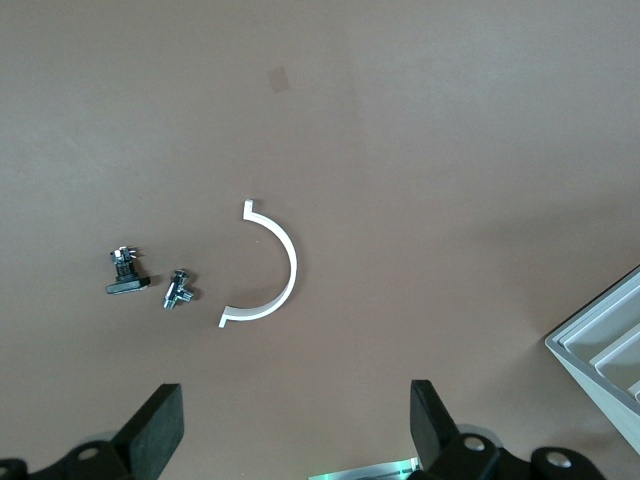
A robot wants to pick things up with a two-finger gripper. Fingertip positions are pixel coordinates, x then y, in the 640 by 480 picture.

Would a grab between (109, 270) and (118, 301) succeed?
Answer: Yes

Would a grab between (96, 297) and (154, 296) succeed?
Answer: No

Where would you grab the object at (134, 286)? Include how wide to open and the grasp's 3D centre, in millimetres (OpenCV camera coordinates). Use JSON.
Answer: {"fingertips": [[113, 270], [139, 266]], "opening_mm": 38, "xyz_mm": [-288, 35, 566]}

